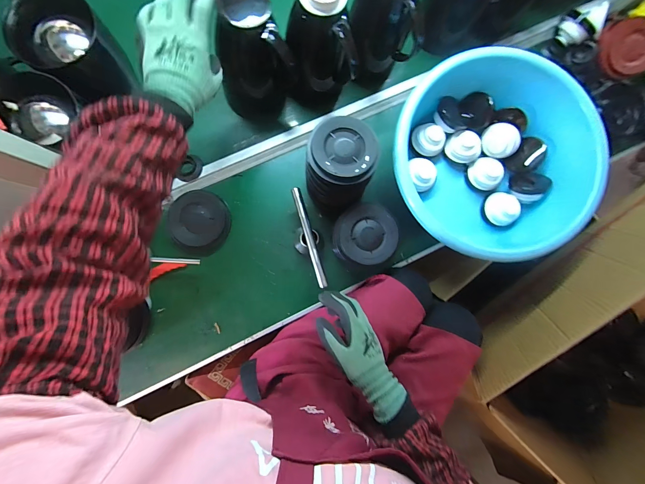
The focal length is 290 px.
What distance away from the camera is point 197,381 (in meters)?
0.61

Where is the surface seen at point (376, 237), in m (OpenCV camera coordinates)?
(0.101, -0.008, 0.545)

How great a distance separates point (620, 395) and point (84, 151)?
1.15 m

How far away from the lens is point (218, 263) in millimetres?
608

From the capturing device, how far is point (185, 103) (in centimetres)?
35.1

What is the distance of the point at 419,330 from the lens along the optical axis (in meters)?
0.56

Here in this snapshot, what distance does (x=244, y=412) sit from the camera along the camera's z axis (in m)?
0.31

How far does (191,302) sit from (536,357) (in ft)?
2.14

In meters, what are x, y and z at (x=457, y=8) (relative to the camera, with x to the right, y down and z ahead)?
(0.249, -0.431, 0.541)

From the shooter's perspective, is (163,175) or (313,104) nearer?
(163,175)

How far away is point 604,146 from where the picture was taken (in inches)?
19.98

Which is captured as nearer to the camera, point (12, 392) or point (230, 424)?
point (12, 392)

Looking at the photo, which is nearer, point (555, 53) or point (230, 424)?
point (230, 424)

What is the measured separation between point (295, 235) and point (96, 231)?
392mm

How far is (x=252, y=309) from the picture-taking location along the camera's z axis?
0.62 meters

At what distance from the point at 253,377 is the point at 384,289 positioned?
283 mm

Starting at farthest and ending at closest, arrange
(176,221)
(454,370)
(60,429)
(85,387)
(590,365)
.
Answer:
1. (590,365)
2. (176,221)
3. (454,370)
4. (85,387)
5. (60,429)

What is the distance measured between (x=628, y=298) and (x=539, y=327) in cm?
16.0

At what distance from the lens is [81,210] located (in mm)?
264

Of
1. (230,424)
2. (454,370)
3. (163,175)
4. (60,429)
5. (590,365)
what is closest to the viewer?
(60,429)

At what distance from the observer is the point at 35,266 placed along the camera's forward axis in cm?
23.1

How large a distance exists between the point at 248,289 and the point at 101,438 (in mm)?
444

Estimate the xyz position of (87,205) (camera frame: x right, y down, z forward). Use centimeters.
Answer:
(-21.4, -3.3, 26.7)
